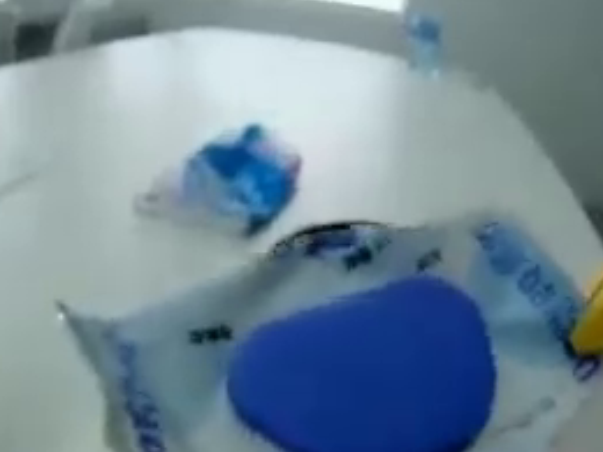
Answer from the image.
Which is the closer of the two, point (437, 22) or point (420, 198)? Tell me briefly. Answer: Point (420, 198) is closer to the camera.
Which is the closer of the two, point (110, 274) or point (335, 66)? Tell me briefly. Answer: Point (110, 274) is closer to the camera.
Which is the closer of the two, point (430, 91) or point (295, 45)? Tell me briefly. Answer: Point (430, 91) is closer to the camera.
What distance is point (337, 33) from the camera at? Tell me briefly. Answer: Point (337, 33) sits about 2.28 meters away.
